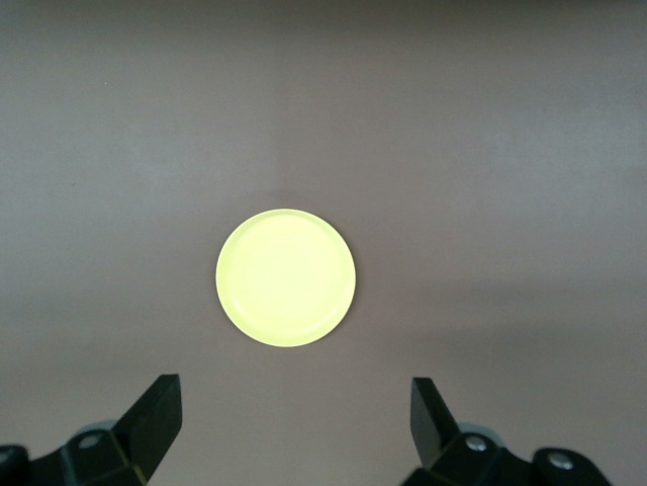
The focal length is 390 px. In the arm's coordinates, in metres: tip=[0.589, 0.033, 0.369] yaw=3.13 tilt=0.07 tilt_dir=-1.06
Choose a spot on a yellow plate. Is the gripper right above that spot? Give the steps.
Yellow plate: at (284, 268)
Spot straight below the gripper: (324, 273)
Gap right in the image ≈ -0.054 m
Gap up in the image ≈ 0.006 m
Image right, in the arm's axes = (cos(yaw), sin(yaw)) = (cos(3.13), sin(3.13)) = (-1.000, 0.012)
Image up, in the arm's axes = (-sin(yaw), cos(yaw)) = (-0.012, -1.000)
Move = gap right * image right + gap up * image up = -0.054 * (-1.000, 0.012) + 0.006 * (-0.012, -1.000) = (0.054, -0.007) m
New position = tip + move = (0.589, 0.033) + (0.054, -0.007) = (0.643, 0.026) m
Length of the move = sqrt(0.054^2 + (-0.007)^2) = 0.054 m
Lined up (within 0.02 m)? 0.054 >= 0.02, so no
